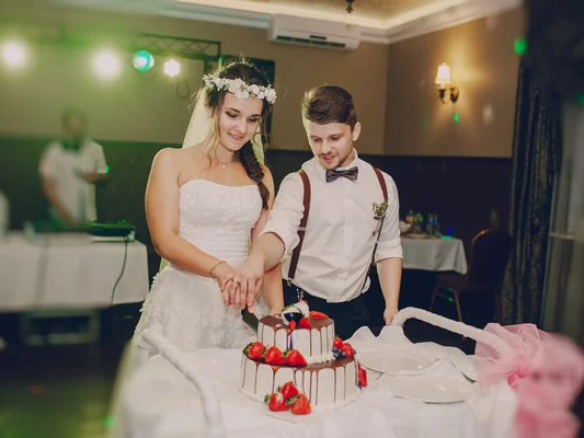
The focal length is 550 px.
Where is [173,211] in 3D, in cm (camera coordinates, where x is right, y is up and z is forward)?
(-38, 2, 177)

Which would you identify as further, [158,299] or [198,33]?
[198,33]

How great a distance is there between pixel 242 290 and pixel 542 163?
12.1 ft

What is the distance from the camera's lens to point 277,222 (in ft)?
5.81

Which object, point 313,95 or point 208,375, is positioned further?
point 313,95

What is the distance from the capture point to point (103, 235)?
3.14 meters

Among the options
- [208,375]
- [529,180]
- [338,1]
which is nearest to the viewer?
[208,375]

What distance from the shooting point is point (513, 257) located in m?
4.61

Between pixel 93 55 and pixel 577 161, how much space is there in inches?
24.9

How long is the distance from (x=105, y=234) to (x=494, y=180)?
3.63m

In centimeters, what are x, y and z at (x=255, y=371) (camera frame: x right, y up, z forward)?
(-7, -32, 114)

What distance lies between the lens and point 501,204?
5100 mm

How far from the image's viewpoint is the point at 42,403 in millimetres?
2173

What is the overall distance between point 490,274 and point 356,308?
267cm

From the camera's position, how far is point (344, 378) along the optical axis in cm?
115

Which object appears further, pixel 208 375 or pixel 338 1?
pixel 338 1

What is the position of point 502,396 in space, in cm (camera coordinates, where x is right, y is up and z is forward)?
(46, -39, 122)

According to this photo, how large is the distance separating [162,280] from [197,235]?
0.20 meters

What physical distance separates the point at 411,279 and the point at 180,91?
3107 millimetres

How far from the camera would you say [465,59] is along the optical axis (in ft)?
18.2

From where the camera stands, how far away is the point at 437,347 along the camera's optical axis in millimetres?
1525

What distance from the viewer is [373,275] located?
549 cm

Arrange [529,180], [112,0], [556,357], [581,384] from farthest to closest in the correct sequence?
[529,180]
[112,0]
[581,384]
[556,357]
